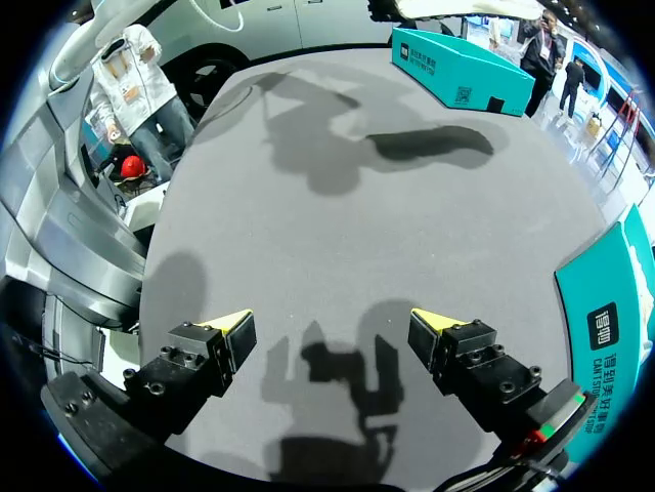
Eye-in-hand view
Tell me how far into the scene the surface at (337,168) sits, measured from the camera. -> 11.9 inches
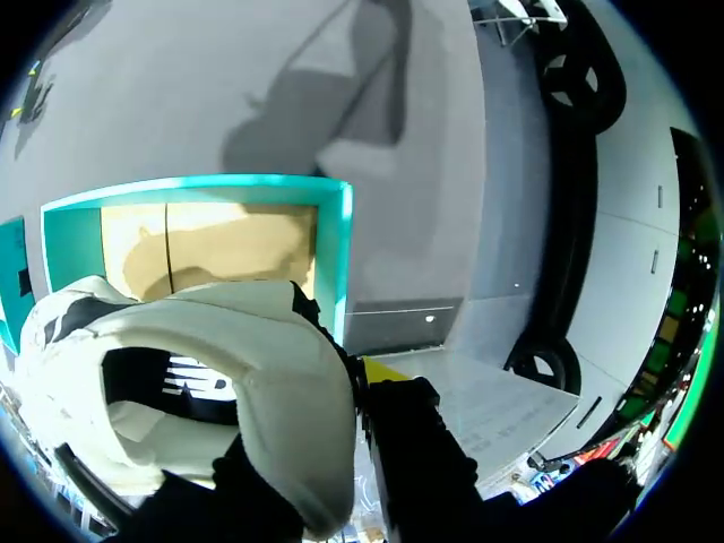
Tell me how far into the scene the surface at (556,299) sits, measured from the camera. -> 66.2 inches
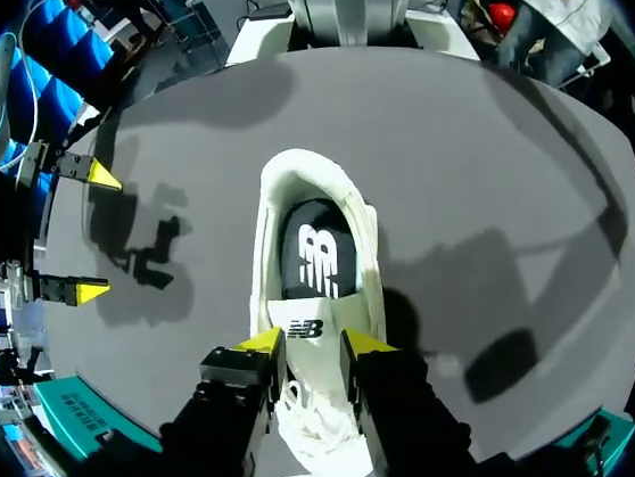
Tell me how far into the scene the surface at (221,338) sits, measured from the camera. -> 9.2 inches
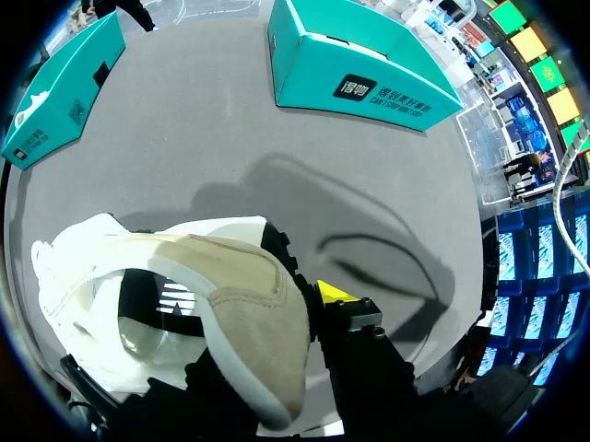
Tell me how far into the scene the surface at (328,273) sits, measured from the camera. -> 10.3 inches
